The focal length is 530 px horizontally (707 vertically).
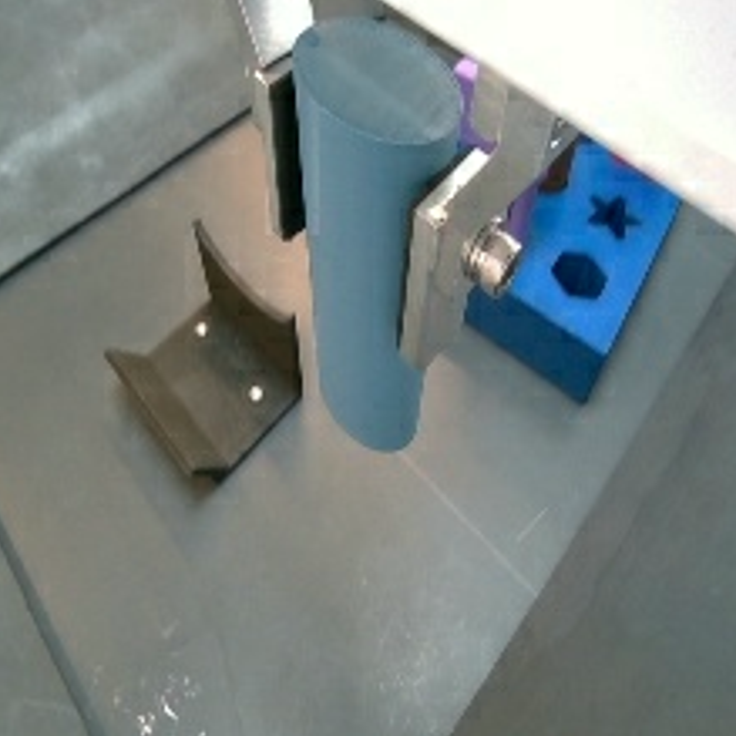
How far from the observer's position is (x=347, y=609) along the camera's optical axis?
353 millimetres

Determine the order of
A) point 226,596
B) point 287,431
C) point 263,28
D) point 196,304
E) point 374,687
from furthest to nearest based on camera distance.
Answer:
1. point 196,304
2. point 287,431
3. point 226,596
4. point 374,687
5. point 263,28

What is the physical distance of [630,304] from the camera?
1.369 ft

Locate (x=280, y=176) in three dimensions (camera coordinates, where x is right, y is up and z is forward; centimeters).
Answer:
(-2.3, 3.8, 13.7)

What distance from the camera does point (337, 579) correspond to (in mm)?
362

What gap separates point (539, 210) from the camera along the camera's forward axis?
46.8 cm

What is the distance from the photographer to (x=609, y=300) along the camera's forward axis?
1.371 ft

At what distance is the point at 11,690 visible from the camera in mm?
295

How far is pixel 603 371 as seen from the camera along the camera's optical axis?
0.449 metres

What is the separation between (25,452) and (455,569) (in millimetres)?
344

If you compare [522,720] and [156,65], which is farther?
[156,65]

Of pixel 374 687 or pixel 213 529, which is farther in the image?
pixel 213 529

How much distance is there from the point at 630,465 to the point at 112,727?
375 mm

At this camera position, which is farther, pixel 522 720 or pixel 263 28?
pixel 522 720

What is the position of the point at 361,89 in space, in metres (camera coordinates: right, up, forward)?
(-0.002, 0.047, 0.116)

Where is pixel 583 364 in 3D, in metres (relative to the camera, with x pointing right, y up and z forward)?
(0.164, 0.002, 0.411)

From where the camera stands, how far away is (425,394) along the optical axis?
43.6 cm

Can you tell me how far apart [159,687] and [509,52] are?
0.348 metres

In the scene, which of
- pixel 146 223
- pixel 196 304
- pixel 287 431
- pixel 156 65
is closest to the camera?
pixel 287 431

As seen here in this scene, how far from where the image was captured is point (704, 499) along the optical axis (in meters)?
0.327

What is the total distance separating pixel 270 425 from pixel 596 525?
24.3 centimetres

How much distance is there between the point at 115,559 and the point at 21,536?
0.077m

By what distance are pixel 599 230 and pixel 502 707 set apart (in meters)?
0.303
